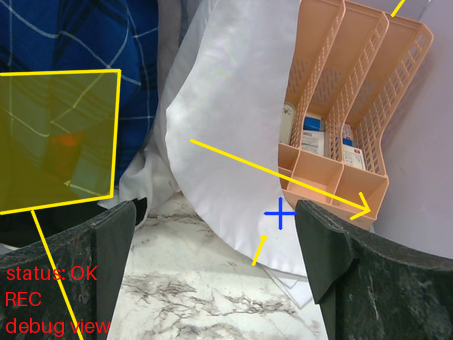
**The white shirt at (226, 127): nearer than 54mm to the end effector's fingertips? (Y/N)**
N

